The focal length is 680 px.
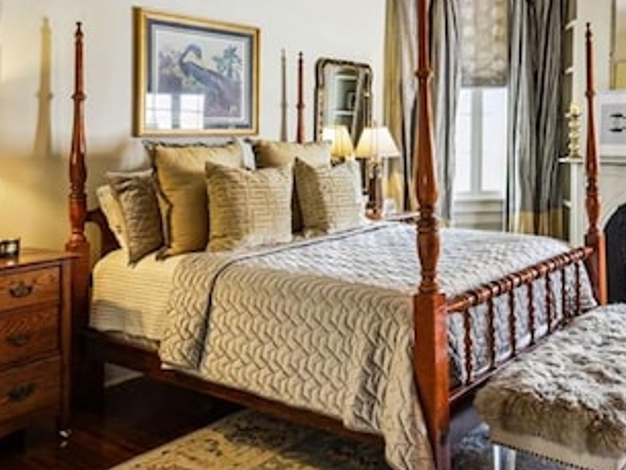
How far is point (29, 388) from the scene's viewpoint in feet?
10.3

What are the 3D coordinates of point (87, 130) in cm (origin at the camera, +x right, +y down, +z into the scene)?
(-115, -56, 378)

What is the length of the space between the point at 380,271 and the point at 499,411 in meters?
0.77

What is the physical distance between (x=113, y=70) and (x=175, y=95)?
376 mm

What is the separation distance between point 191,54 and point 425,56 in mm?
2253

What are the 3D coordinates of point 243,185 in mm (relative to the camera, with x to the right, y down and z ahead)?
(-312, -239, 3299)

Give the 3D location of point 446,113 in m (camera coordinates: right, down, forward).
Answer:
(1.10, -1.00, 5.45)

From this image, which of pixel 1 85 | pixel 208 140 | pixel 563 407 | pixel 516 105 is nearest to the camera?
pixel 563 407

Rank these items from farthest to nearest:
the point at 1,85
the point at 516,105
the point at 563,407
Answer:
the point at 516,105 > the point at 1,85 > the point at 563,407

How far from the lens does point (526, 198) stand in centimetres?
539

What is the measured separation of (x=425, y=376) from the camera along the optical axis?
88.0 inches

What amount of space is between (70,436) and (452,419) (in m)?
1.83

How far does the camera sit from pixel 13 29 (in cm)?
347

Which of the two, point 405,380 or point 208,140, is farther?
point 208,140

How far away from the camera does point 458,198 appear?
576 centimetres

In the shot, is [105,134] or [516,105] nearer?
[105,134]

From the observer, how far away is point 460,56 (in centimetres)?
546

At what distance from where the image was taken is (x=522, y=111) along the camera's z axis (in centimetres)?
534

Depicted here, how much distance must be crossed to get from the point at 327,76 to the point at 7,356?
2843 millimetres

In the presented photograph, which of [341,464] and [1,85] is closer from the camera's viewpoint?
[341,464]

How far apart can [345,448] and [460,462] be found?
0.49 meters

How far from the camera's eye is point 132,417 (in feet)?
11.6

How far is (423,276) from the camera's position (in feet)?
7.33
